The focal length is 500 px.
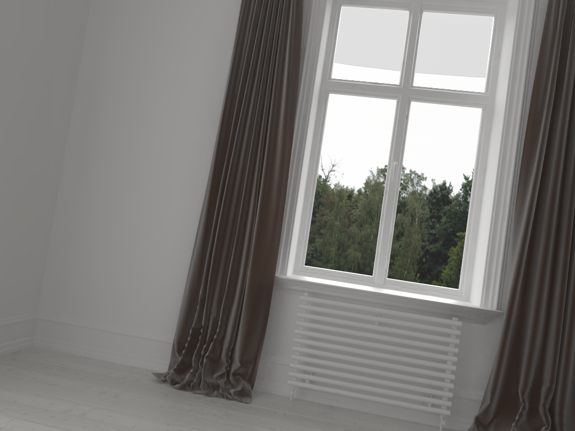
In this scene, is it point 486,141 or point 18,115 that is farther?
point 486,141

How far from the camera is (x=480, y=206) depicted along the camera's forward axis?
3.11 meters

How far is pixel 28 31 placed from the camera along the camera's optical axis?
9.01ft

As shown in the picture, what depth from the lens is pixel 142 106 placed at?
3155 mm

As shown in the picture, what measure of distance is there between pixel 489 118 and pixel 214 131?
5.68 feet

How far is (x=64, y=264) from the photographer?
3.16 m

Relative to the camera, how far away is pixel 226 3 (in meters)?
3.12

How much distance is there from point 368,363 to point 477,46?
2125 mm

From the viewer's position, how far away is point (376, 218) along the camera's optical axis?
128 inches

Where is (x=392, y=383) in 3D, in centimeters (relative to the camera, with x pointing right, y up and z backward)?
(57, -91, -270)

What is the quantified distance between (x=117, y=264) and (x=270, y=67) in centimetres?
153

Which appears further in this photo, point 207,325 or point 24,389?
point 207,325

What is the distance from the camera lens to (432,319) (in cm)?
269

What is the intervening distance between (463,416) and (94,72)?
3.05 meters

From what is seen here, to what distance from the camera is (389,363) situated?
8.92 feet

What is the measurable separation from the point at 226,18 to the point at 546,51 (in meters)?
1.87

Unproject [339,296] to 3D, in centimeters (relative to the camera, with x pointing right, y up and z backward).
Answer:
(30, -47, -286)

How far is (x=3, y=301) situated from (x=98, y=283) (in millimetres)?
523

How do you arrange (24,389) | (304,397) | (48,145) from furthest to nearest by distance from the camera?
1. (48,145)
2. (304,397)
3. (24,389)

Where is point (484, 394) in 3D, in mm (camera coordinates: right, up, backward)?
(1056, -957, -2664)

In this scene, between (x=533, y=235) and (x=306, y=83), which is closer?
(x=533, y=235)

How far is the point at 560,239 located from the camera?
103 inches

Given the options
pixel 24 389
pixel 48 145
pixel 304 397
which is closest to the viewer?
pixel 24 389
